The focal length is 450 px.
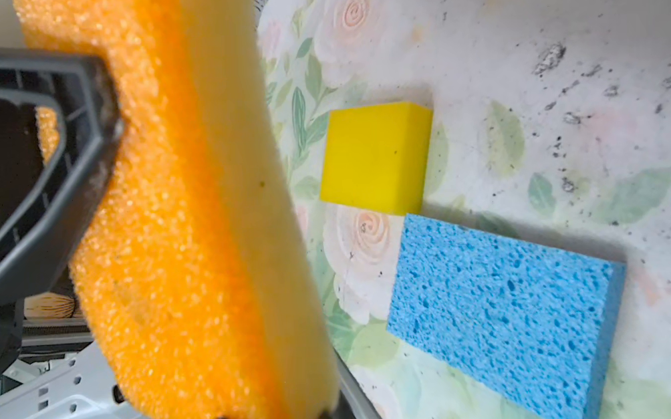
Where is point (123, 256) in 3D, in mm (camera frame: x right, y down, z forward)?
(-45, 9, 89)

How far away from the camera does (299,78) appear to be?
0.45m

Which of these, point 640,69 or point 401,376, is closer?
point 640,69

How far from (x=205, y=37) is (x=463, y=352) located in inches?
9.72

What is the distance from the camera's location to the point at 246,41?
7.0 cm

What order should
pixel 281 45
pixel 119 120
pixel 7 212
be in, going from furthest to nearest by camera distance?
1. pixel 281 45
2. pixel 7 212
3. pixel 119 120

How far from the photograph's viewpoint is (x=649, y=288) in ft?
0.73

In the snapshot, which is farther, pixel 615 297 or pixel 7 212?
pixel 615 297

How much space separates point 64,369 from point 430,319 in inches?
10.87

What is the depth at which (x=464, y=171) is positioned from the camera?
0.975 feet

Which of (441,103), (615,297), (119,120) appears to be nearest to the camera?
(119,120)

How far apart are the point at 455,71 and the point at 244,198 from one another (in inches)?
10.34

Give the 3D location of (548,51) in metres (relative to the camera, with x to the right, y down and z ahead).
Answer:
(0.113, -0.081, 0.260)

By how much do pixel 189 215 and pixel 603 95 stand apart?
23.3 cm

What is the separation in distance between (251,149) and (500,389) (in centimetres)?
22.8

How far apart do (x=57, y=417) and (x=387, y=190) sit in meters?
0.28

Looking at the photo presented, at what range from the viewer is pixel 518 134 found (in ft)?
0.89

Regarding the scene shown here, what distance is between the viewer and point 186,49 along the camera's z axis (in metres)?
0.06

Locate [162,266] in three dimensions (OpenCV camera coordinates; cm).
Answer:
(-3.2, 1.0, 8.0)

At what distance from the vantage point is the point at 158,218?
0.08 m

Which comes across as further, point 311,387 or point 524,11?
point 524,11

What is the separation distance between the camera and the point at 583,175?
0.24 metres

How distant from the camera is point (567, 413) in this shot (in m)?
0.23
